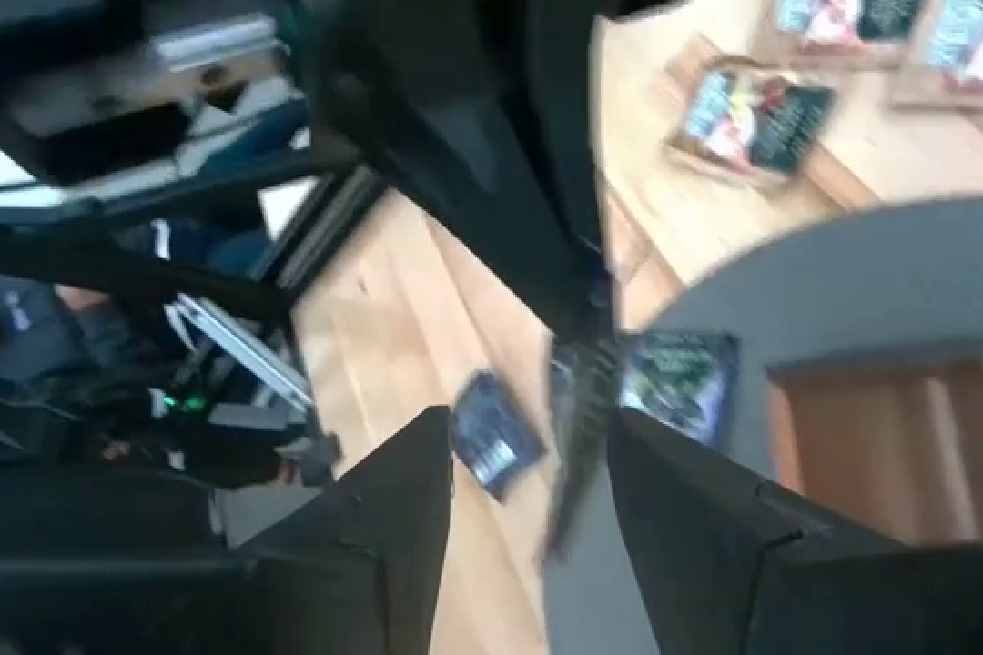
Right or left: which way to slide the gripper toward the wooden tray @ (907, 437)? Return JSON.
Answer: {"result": "right"}
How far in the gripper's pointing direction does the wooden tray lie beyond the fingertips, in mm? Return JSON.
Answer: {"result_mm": 111}
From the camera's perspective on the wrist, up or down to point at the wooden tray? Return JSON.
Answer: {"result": "down"}
